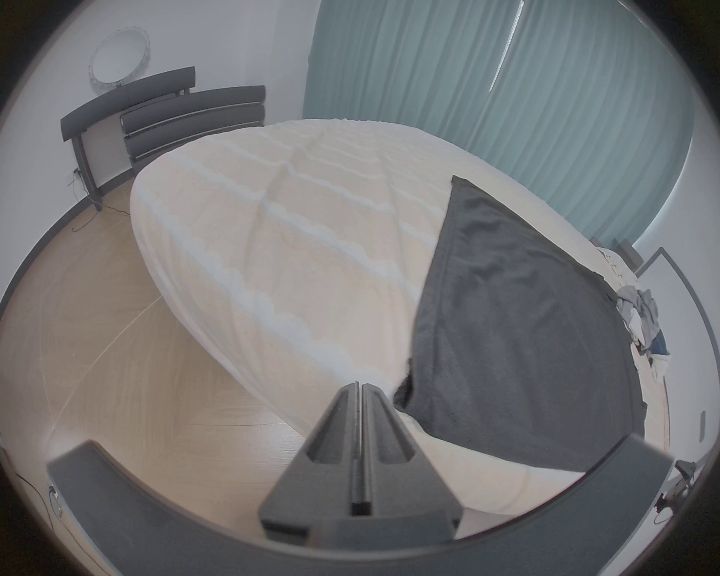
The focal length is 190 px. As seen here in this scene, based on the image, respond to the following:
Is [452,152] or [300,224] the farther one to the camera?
[452,152]

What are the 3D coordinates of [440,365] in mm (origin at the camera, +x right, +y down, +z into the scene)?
(54, 50, 117)

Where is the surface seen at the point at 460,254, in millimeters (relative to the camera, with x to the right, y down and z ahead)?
(107, -36, 188)

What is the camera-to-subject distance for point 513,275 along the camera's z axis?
194 mm

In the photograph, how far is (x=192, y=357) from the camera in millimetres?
411

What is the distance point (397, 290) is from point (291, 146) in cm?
31.1

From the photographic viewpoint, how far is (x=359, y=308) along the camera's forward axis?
125 mm

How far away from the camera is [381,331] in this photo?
11.9 cm

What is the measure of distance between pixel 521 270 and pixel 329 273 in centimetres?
24.1

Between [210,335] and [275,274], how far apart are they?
9.7 cm

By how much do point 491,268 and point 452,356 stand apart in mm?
123

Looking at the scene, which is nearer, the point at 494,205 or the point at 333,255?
the point at 333,255

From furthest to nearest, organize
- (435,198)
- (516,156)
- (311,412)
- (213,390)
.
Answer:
(516,156) → (213,390) → (435,198) → (311,412)

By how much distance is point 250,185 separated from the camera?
17.9 cm

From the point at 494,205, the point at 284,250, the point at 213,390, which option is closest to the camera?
the point at 284,250

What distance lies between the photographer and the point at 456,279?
0.535 ft

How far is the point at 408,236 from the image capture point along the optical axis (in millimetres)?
184

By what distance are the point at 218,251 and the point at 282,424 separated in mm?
428

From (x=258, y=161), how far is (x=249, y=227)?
0.499 feet

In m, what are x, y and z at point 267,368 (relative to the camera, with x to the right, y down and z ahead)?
(-0.057, 0.051, 0.111)

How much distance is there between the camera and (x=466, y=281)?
169 millimetres

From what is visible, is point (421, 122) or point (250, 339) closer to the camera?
point (250, 339)

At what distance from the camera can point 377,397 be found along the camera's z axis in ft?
0.260
